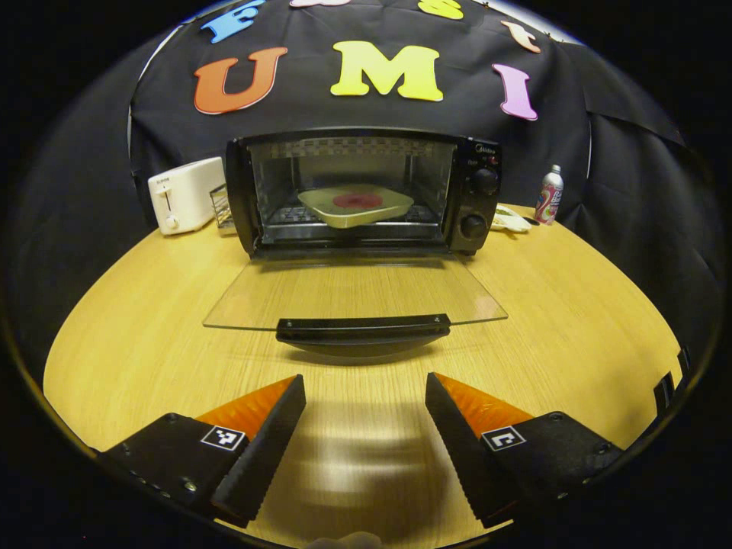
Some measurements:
Input: How do pixel column 394, row 425 and pixel column 356, row 351 compare, which is closer to the camera?
1: pixel column 394, row 425
2: pixel column 356, row 351
Output: 1: pixel column 394, row 425
Input: From the camera, how far is pixel column 439, row 239?
1: 20 in
2: 12 in
Output: 2: 12 in
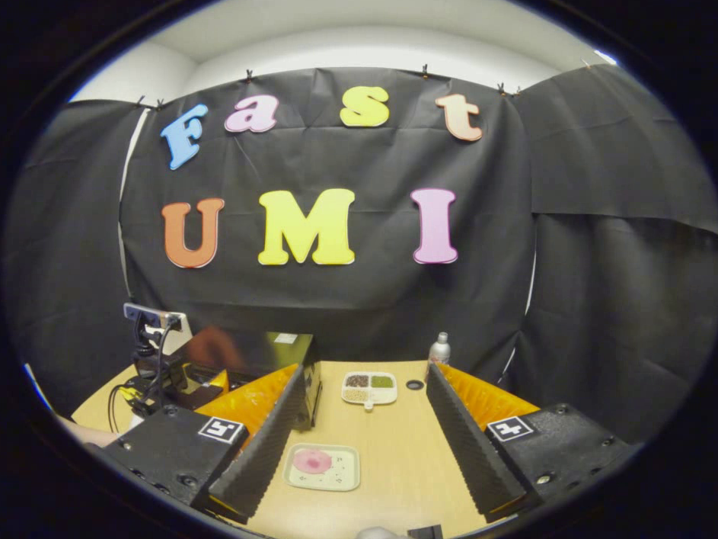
Input: How do pixel column 407, row 382 and pixel column 444, row 318 compare, which is closer to the camera?
1: pixel column 444, row 318
2: pixel column 407, row 382
Output: 2: pixel column 407, row 382
Input: From the camera, how far is pixel column 464, row 126?
1: 16 in
2: 60 in
3: 31 in
Output: 3: 31 in
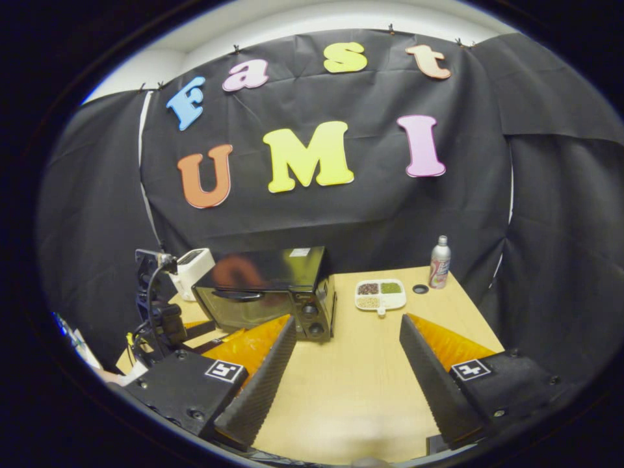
Input: How do pixel column 376, row 321 and pixel column 343, row 142 compare, which is closer to the camera?
1: pixel column 343, row 142
2: pixel column 376, row 321
Output: 2: pixel column 376, row 321
Input: From the camera, how far is pixel column 344, row 117?
1: 59 in
2: 27 in
Output: 2: 27 in
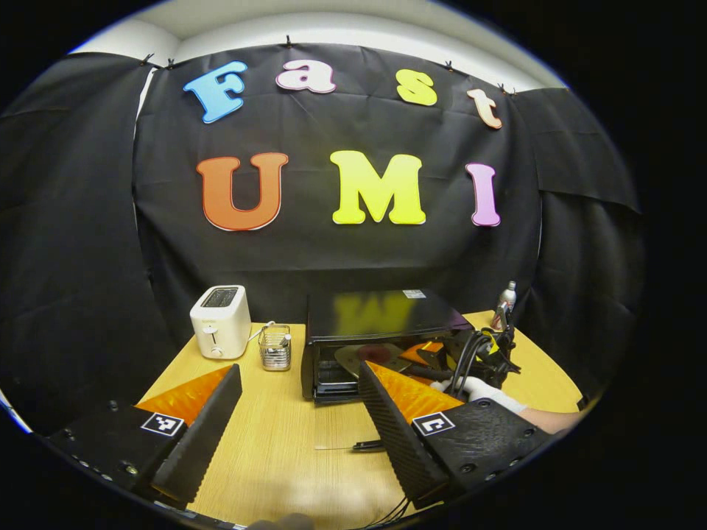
Input: How do pixel column 213, row 358 and pixel column 403, row 269 compare, which is closer to the camera?
1: pixel column 213, row 358
2: pixel column 403, row 269
Output: 1: pixel column 213, row 358
Input: From the camera, how far is pixel column 140, row 316?
1: 32 in
2: 20 in
Output: 2: 20 in
